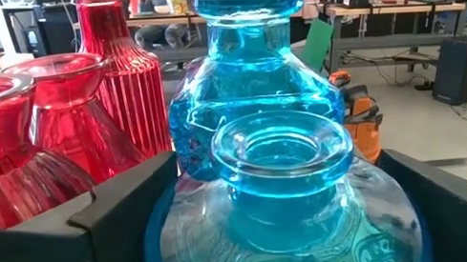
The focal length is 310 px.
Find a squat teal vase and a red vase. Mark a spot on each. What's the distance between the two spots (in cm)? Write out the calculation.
Squat teal vase: at (303, 217), depth ≈ 7.1 cm
Red vase: at (6, 179), depth ≈ 8.1 cm
Gap across the image ≈ 7.7 cm
Depth gap = 8.1 - 7.1 = 1.0 cm
Distance = √(gap across the image² + depth gap²) = √(7.7² + 1.0²) = 7.8 cm
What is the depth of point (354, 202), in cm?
7.7
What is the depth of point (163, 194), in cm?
9.1
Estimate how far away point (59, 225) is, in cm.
5.8
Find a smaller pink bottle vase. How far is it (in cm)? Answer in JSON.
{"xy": [74, 130], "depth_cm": 13.5}
